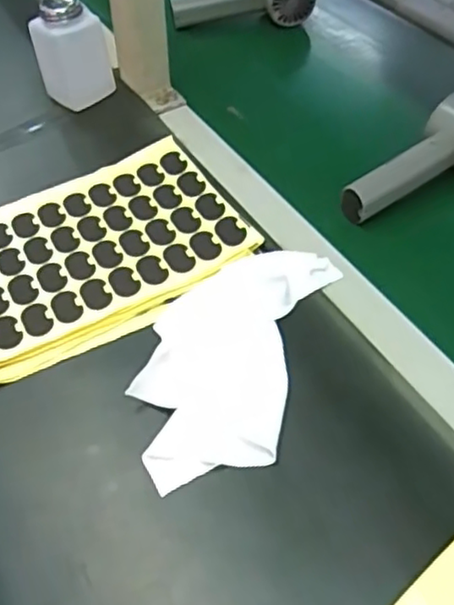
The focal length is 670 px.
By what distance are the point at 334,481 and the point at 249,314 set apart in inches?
4.62

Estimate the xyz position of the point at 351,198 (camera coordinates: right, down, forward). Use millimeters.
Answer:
(94, -79, 506)

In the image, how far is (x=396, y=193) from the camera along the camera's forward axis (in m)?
0.518

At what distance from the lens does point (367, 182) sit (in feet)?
1.675

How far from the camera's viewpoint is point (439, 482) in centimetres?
37.9

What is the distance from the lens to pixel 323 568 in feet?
1.190

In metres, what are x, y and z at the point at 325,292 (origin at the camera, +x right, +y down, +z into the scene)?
(0.069, -0.007, 0.474)

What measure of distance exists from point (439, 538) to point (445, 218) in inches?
9.90

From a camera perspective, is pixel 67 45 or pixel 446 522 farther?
pixel 67 45

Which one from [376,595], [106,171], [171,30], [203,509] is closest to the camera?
[376,595]

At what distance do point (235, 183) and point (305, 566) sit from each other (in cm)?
28.6

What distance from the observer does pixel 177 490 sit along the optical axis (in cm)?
39.1

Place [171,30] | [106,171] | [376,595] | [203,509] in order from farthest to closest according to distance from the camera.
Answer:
[171,30] > [106,171] > [203,509] > [376,595]

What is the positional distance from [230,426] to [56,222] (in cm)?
23.0

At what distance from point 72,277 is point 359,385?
0.707 ft

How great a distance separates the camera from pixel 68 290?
0.478 metres

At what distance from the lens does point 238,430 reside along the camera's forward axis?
0.401 metres

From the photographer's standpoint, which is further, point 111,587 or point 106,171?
point 106,171

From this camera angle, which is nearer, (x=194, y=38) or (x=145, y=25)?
(x=145, y=25)

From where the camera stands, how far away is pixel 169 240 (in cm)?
50.7

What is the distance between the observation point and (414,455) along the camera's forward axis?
0.391 m

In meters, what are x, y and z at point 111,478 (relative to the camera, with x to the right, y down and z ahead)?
(-0.067, 0.102, 0.396)
